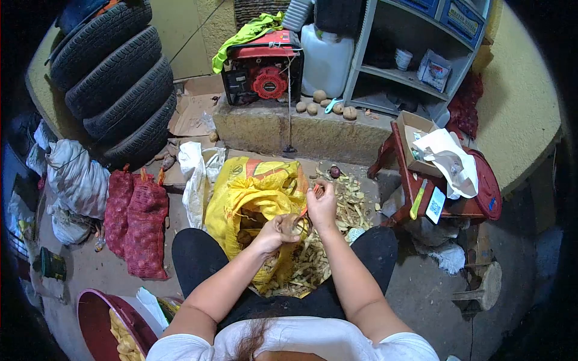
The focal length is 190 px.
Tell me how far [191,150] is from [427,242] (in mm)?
1299

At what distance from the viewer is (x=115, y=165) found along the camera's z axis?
78.5cm

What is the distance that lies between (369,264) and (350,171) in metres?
0.767

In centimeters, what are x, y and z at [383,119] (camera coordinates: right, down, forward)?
(51.3, -33.7, 83.5)

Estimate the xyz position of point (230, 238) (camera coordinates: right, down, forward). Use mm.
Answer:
(-168, 166, 520)

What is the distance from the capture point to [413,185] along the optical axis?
1.839 feet

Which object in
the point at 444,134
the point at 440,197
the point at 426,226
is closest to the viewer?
the point at 440,197

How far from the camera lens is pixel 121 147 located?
0.749 m

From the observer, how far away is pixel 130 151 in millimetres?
810

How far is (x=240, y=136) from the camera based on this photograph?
38.88 inches

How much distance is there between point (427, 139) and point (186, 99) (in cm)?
153.5

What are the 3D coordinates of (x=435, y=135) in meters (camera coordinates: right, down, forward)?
(0.644, -0.207, 0.588)

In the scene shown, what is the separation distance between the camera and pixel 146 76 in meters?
0.656

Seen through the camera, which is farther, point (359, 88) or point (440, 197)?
point (359, 88)

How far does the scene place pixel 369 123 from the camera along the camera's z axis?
823 mm

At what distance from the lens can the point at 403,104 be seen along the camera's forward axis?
0.813m

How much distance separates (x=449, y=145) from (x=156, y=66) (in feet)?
5.000

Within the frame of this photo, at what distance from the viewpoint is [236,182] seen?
522 mm

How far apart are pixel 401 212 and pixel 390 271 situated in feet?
1.032

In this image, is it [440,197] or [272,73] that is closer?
[440,197]

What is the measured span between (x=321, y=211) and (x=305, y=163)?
73.1 cm

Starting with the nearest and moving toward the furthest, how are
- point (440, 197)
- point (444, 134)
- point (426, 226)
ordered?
point (440, 197)
point (444, 134)
point (426, 226)
